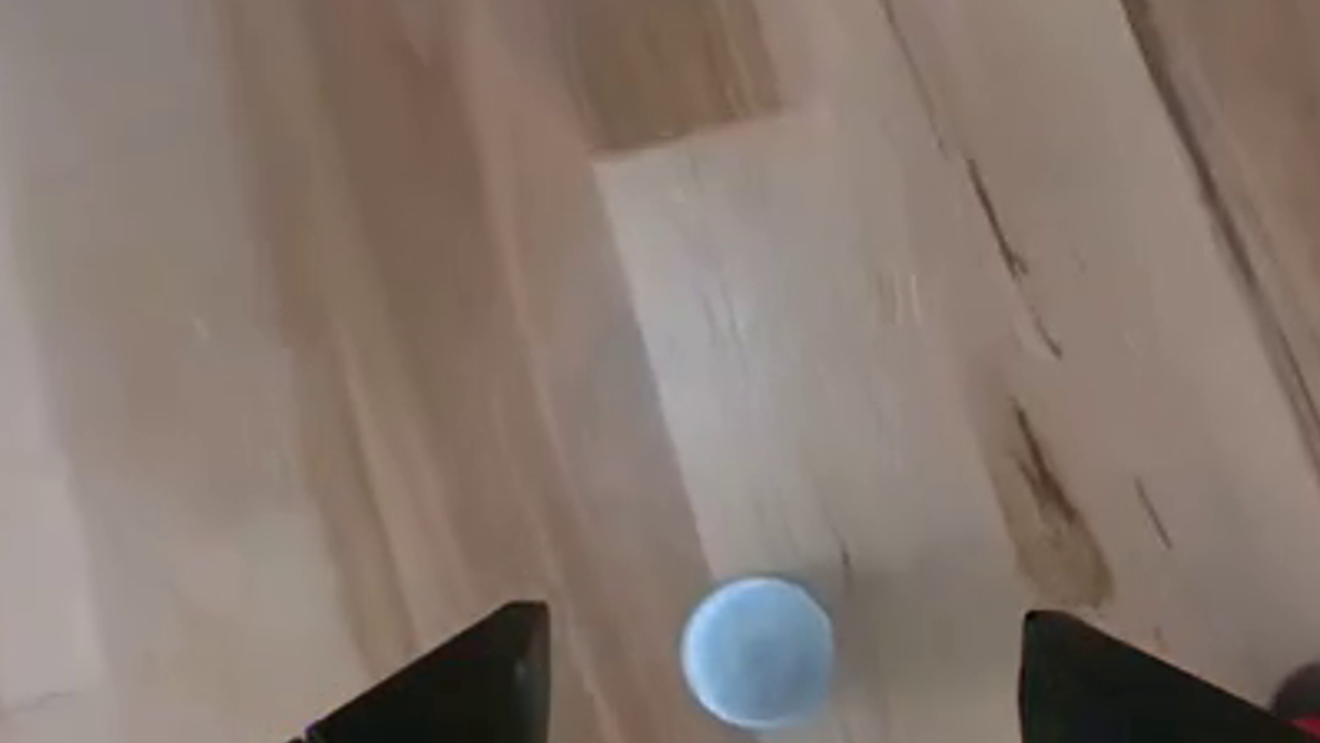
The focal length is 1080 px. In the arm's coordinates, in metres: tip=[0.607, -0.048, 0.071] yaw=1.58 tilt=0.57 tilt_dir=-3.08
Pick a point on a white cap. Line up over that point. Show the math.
White cap: at (761, 651)
Spot straight below the gripper: (803, 667)
Error right in the image ≈ -0.004 m
Error up in the image ≈ 0.002 m
Image right, in the arm's axes = (cos(yaw), sin(yaw)) = (cos(1.58), sin(1.58)) = (-0.009, 1.000)
Image up, in the arm's axes = (-sin(yaw), cos(yaw)) = (-1.000, -0.009)
Move = error right * image right + error up * image up = -0.004 * (-0.009, 1.000) + 0.002 * (-1.000, -0.009) = (-0.002, -0.004) m
Target = tip + move = (0.607, -0.048) + (-0.002, -0.004) = (0.605, -0.052) m
Length of the move = sqrt((-0.002)^2 + (-0.004)^2) = 0.004 m
Lined up already (within 0.02 m)? 0.004 < 0.02, so yes
